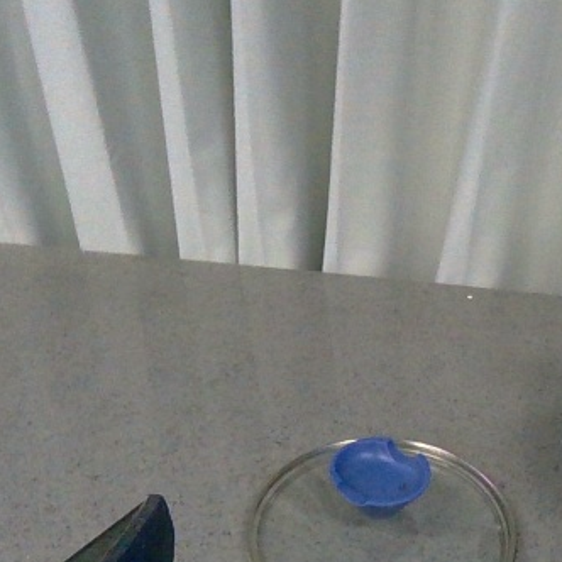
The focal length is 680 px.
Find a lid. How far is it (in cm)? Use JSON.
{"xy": [381, 540], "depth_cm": 42.2}
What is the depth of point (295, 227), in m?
0.75
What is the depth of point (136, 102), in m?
0.71
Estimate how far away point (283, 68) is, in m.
0.64
